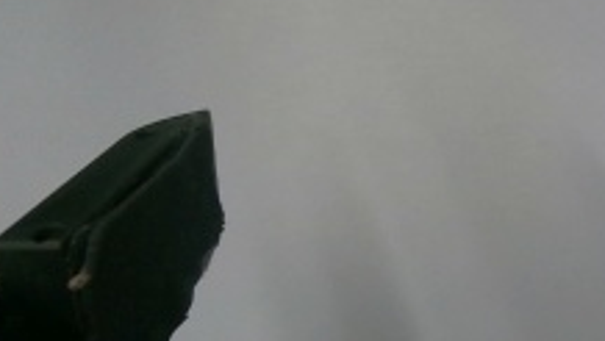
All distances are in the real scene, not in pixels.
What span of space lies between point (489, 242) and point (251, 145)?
96mm

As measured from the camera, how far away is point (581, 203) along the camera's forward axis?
8.17 inches

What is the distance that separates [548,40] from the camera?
0.249 metres

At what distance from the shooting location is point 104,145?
0.808 feet

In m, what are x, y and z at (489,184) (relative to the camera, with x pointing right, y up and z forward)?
(0.069, -0.005, 0.216)

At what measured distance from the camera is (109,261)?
0.231ft

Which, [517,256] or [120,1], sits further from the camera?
[120,1]

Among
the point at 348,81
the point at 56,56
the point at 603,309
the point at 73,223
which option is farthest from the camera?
the point at 56,56

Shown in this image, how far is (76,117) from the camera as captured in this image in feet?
0.836

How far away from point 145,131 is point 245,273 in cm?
12.8

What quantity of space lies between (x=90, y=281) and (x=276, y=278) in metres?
0.144

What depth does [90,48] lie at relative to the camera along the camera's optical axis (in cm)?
27.3

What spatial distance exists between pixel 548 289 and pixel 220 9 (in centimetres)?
18.3

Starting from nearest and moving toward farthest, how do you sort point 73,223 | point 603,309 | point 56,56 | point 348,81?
1. point 73,223
2. point 603,309
3. point 348,81
4. point 56,56

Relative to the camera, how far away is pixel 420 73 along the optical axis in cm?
24.6

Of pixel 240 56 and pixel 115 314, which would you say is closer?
pixel 115 314

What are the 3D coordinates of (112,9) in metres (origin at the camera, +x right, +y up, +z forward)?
(-0.084, 0.073, 0.284)

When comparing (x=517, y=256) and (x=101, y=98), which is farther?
(x=101, y=98)

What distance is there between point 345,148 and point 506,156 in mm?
61

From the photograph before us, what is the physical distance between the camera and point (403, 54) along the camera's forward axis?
25.2cm

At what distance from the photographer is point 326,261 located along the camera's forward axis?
0.210 m

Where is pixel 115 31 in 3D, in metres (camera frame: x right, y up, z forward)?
(-0.080, 0.061, 0.277)
